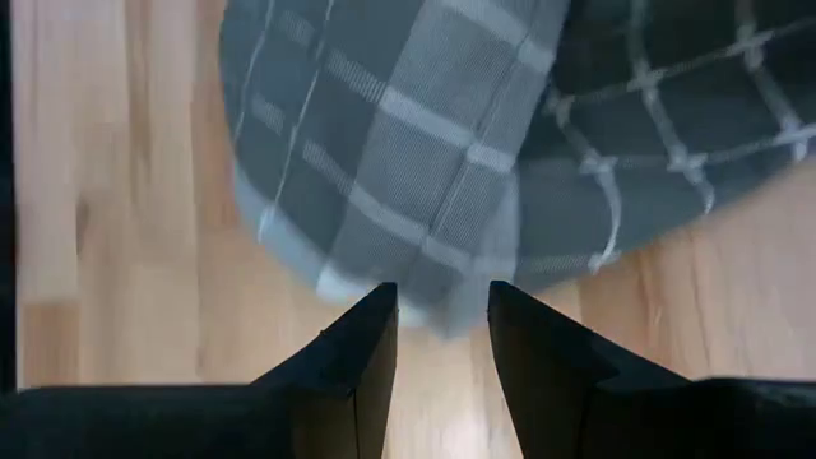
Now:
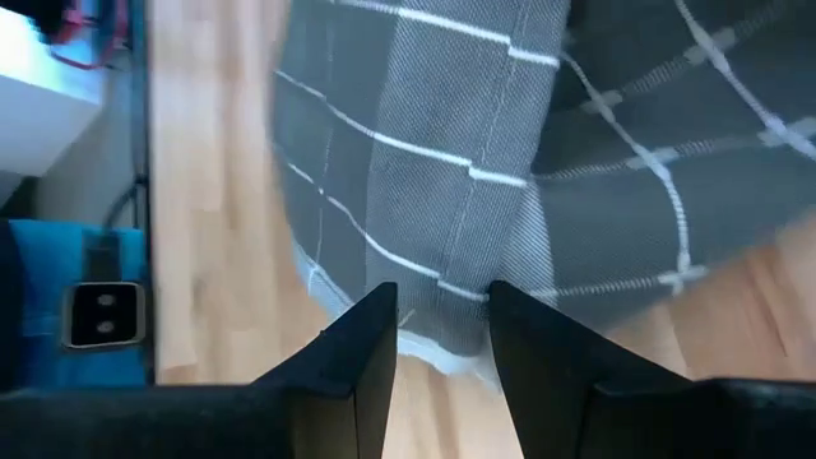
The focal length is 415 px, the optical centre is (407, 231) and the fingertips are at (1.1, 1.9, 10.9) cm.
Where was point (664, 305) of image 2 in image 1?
[578, 278]
